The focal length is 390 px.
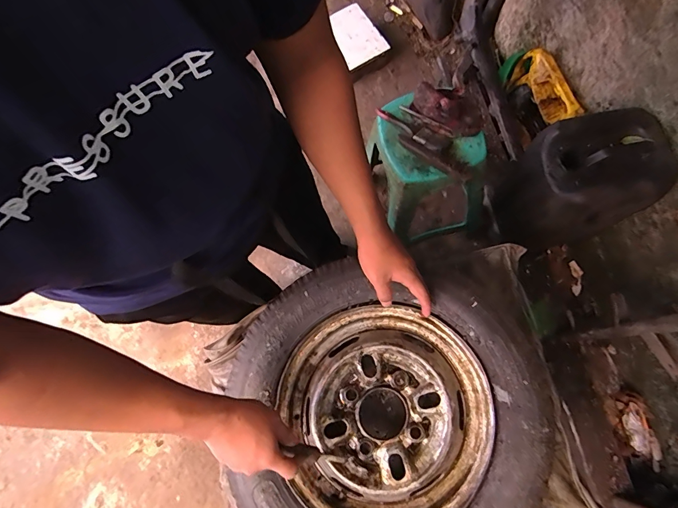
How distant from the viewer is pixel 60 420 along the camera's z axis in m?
0.35

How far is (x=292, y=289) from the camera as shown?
64.5 cm

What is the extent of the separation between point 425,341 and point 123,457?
1.14 meters

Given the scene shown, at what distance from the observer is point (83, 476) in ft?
4.19

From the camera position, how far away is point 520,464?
1.702ft

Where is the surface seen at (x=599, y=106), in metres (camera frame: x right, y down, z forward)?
(0.689, -0.390, 0.949)

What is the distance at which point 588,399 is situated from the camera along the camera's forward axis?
99.5 centimetres

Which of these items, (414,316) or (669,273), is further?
(669,273)

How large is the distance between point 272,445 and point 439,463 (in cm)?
24.8

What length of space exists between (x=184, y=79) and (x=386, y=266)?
327 millimetres

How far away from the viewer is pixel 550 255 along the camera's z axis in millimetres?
1209

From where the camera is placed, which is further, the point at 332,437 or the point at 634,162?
the point at 634,162

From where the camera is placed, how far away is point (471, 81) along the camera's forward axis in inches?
50.85

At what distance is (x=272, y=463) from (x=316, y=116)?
406 millimetres

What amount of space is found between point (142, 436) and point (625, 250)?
5.056 feet

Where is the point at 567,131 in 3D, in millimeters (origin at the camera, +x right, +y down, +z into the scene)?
(518, -276, 819)

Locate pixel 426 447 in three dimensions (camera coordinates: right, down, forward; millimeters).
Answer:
(134, 291, 568)

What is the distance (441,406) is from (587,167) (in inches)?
23.39

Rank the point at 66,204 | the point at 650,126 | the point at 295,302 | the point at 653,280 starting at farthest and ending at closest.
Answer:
1. the point at 653,280
2. the point at 650,126
3. the point at 295,302
4. the point at 66,204

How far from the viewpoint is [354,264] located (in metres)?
0.64

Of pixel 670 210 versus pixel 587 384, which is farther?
pixel 587 384

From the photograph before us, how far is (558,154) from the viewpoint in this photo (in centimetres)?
78.8

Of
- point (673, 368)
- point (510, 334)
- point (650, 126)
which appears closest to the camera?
point (510, 334)
